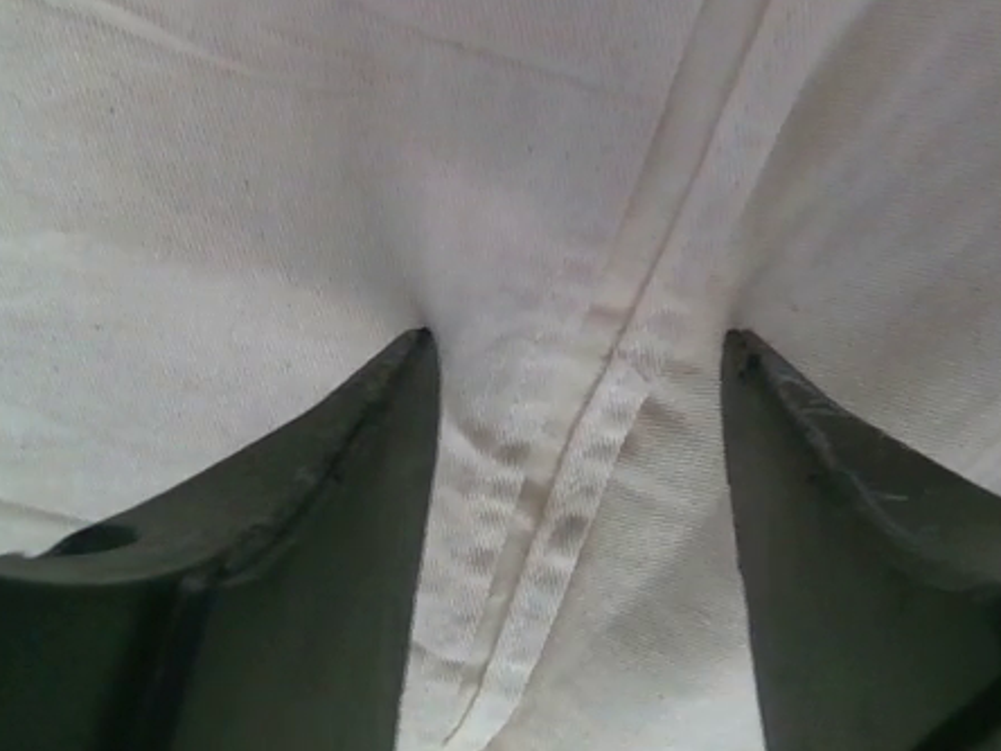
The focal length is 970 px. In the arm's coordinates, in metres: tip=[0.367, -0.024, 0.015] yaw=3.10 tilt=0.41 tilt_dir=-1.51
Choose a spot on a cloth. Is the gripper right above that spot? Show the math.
Cloth: at (228, 30)
Spot straight below the gripper: (578, 348)
Error right in the picture: about -0.046 m
Error up in the picture: about 0.049 m
Picture right, in the arm's axes = (cos(yaw), sin(yaw)) = (cos(3.10), sin(3.10)) = (-0.999, 0.042)
Picture up, in the arm's axes = (-sin(yaw), cos(yaw)) = (-0.042, -0.999)
Move = error right * picture right + error up * picture up = -0.046 * (-0.999, 0.042) + 0.049 * (-0.042, -0.999) = (0.044, -0.051) m
New position = tip + move = (0.367, -0.024) + (0.044, -0.051) = (0.411, -0.075) m
Distance to move = sqrt(0.044^2 + (-0.051)^2) = 0.067 m
Lined up (within 0.02 m)? 0.067 >= 0.02, so no
